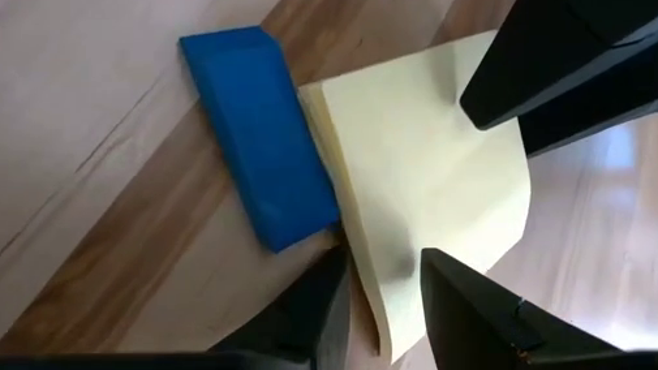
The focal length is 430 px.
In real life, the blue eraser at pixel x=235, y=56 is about 46 mm long.
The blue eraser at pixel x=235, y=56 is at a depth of 85 mm.
